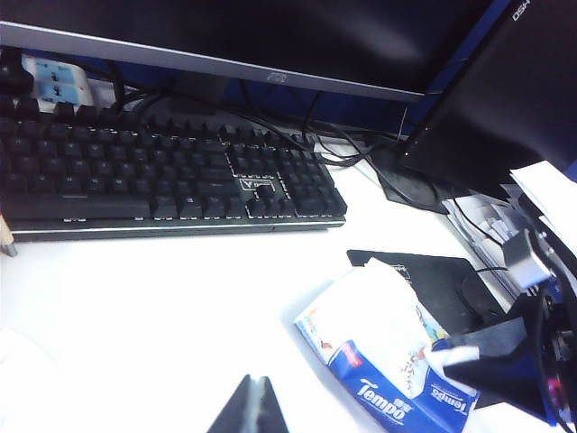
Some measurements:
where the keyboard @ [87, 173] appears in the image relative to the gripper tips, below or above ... Above
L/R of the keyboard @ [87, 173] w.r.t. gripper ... Left
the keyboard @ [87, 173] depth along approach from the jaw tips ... 10.2 in
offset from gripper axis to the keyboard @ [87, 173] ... 6.8 in left, 2.3 in down
